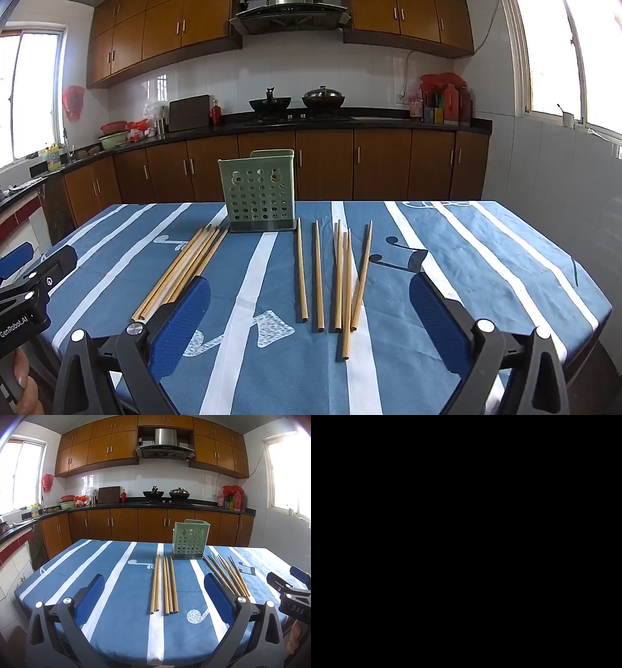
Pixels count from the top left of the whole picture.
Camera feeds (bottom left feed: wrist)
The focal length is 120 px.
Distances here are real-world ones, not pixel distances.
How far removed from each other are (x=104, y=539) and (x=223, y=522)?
173.3cm

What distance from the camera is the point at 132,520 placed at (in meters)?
1.496

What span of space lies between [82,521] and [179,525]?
1600mm

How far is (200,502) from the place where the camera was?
193.3 centimetres

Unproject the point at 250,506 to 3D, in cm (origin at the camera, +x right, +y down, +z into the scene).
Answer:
(167.0, -62.4, 151.2)

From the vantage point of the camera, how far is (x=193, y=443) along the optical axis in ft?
4.293

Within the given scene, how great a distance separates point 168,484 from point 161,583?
1879 millimetres

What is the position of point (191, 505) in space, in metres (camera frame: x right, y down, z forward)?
(0.492, -0.495, 1.512)

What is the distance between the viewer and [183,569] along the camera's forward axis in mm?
375

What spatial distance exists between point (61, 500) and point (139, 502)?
1614mm

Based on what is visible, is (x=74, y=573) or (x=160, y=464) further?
(x=160, y=464)

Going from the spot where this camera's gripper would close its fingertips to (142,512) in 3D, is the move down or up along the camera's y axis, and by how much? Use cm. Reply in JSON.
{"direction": "up", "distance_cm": 40.1}

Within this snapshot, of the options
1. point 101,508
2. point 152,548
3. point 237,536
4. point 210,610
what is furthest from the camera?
point 237,536

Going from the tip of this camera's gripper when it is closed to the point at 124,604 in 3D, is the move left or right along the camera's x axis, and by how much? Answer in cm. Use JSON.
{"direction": "left", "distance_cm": 6.7}

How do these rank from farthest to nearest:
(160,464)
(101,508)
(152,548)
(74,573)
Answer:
(160,464) → (101,508) → (152,548) → (74,573)

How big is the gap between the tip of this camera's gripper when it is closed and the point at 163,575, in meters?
0.227

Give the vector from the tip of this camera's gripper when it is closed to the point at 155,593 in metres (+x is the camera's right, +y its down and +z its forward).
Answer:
(0.001, 0.088, 0.137)

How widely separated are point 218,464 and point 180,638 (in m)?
2.066

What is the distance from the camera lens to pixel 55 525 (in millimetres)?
1182

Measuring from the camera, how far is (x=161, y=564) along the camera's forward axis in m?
0.400

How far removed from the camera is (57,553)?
1242 mm

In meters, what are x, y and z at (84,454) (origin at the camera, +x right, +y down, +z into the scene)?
(-1.153, -1.429, 1.282)

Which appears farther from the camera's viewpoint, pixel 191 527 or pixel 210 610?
pixel 191 527

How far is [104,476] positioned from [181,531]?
2.046m

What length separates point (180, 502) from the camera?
164.1 cm

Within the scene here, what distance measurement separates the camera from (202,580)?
316 millimetres
